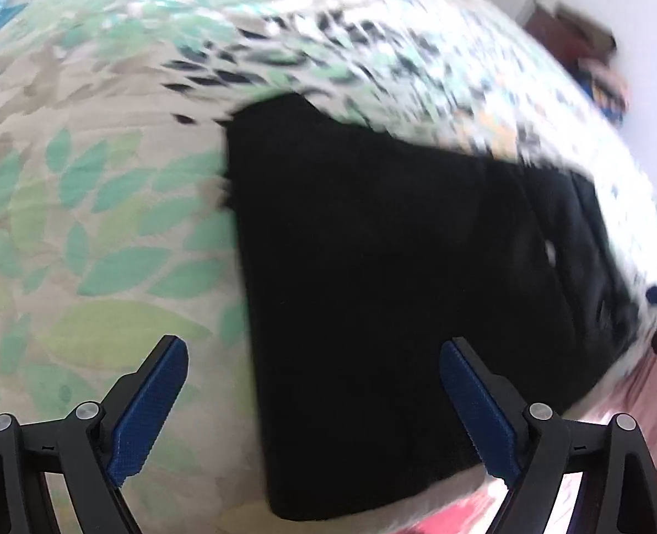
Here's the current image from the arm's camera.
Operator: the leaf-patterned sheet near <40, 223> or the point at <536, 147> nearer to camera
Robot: the leaf-patterned sheet near <40, 223>
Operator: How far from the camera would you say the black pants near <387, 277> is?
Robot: 203 millimeters
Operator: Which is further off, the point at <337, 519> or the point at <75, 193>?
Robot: the point at <75, 193>
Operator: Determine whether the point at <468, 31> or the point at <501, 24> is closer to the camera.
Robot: the point at <468, 31>
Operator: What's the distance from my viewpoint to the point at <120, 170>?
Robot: 203 millimeters
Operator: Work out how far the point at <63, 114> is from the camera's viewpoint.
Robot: 212 millimeters
